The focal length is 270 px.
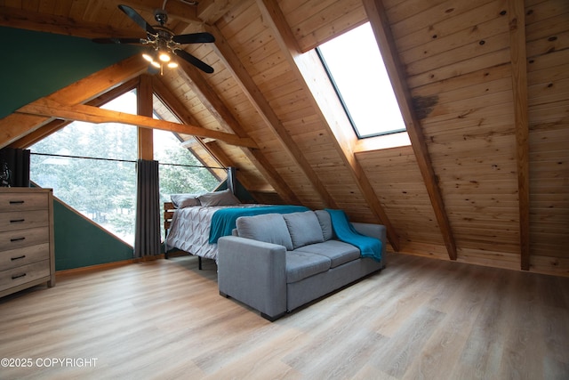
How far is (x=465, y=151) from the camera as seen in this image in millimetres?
2773

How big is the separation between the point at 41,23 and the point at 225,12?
6.07ft

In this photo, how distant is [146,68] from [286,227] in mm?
2865

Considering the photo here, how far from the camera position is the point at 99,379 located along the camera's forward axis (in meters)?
1.53

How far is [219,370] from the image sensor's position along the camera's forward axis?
160 centimetres

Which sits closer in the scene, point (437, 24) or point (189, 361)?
point (189, 361)

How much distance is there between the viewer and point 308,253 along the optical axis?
2883 mm

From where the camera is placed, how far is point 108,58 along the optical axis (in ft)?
10.6

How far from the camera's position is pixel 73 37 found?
2975 millimetres

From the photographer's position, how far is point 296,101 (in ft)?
10.9

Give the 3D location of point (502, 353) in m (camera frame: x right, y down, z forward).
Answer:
(1.43, 1.07, 1.76)

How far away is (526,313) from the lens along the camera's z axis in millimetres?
2307

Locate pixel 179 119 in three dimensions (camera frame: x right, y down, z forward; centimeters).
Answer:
(-185, -124, 474)

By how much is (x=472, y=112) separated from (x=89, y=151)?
4.62 meters

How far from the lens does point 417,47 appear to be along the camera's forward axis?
7.48 ft

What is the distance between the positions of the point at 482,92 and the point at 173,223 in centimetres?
421

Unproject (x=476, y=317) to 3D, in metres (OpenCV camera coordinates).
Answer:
(1.61, 1.07, 2.26)

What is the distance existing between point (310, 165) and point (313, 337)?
2633 mm

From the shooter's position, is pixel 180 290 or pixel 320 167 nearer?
pixel 180 290

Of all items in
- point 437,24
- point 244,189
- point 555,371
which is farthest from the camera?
point 244,189

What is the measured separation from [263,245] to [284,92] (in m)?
1.96

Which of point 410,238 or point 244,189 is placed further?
point 244,189

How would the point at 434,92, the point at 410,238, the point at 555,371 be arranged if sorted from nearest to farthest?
the point at 555,371, the point at 434,92, the point at 410,238
